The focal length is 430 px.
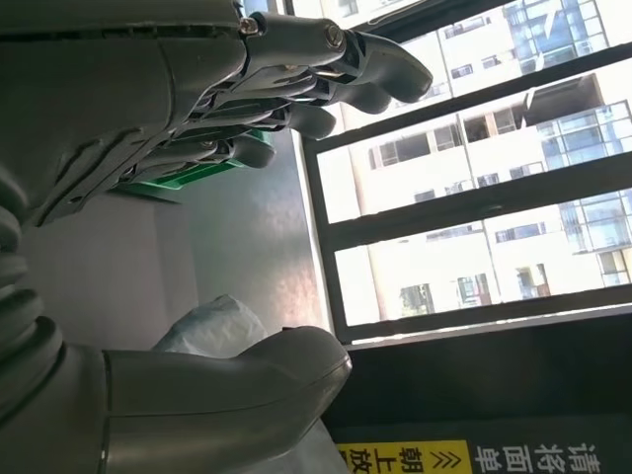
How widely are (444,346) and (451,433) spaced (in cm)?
4.7

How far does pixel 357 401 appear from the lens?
9.97 inches

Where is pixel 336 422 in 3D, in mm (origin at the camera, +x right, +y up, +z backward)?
(12, -112, -257)

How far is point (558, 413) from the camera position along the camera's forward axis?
213 millimetres

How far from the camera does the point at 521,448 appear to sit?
217 millimetres

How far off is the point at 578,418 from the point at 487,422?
0.043m

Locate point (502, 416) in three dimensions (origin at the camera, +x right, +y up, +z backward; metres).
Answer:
(0.098, -0.094, -0.223)

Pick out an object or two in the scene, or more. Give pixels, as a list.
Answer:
- parcel (213, 327)

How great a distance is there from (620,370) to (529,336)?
0.042 m

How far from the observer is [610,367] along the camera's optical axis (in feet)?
0.679

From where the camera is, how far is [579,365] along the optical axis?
21.2 cm

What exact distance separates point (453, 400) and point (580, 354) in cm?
6.8

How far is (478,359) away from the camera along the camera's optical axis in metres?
0.230

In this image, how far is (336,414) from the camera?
0.844ft

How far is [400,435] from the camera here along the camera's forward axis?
24.1 cm
